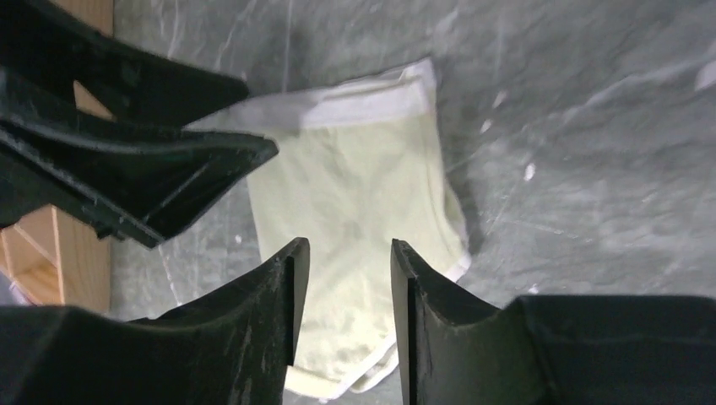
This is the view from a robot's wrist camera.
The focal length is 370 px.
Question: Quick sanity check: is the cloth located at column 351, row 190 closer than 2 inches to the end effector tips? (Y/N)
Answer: N

